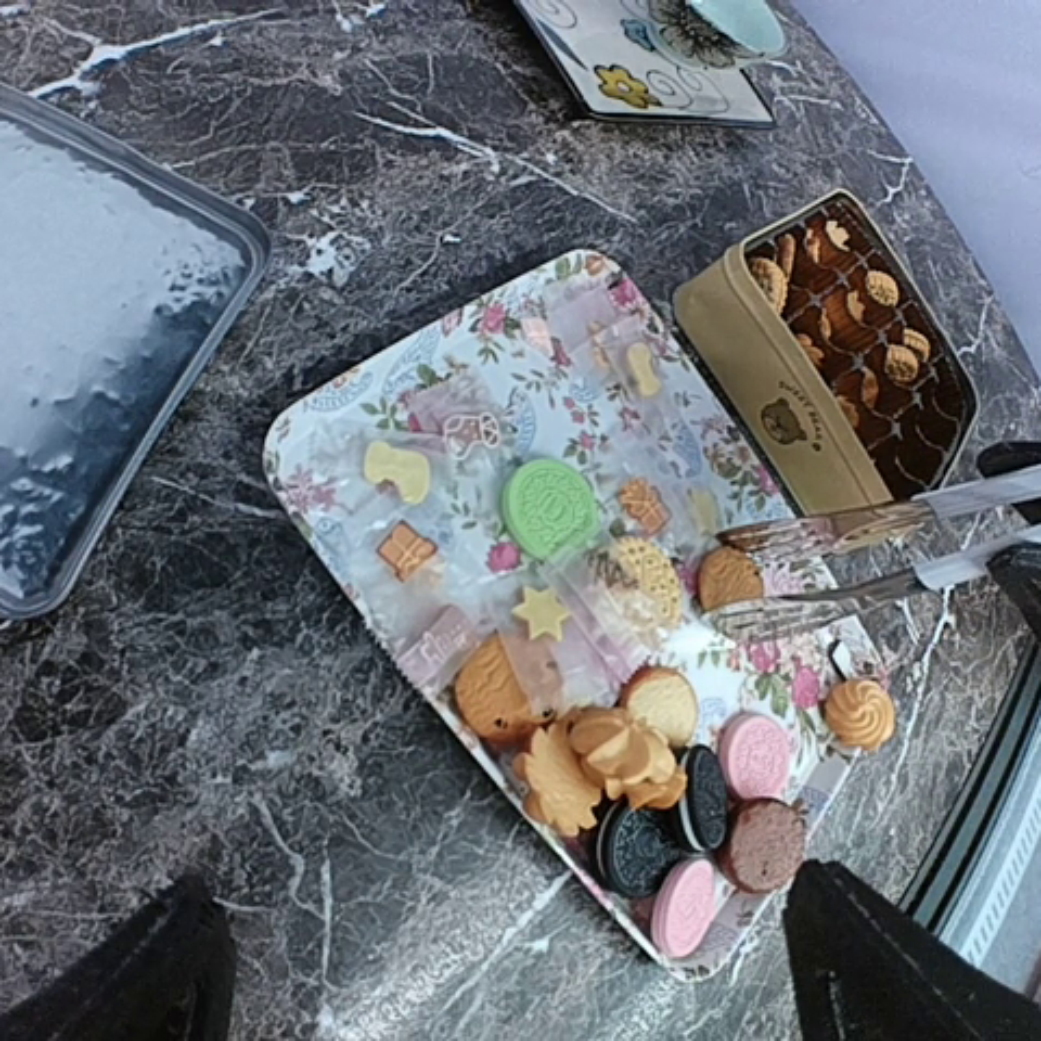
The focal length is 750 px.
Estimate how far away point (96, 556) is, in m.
0.231
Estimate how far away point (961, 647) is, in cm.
44.7
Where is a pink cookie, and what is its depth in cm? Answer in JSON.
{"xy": [684, 909], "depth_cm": 27.5}
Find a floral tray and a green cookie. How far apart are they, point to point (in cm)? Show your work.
Floral tray: pixel (536, 345), depth ≈ 33.3 cm
Green cookie: pixel (549, 508), depth ≈ 30.4 cm
Difference in the image plane ≈ 7.5 cm
Depth difference = 33.3 - 30.4 = 2.9 cm
Total distance = sqrt(difference in the image plane^2 + depth difference^2) = sqrt(7.5^2 + 2.9^2) = 8.0 cm
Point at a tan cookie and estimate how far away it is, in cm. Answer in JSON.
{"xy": [727, 580], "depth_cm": 33.5}
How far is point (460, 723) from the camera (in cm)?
26.1
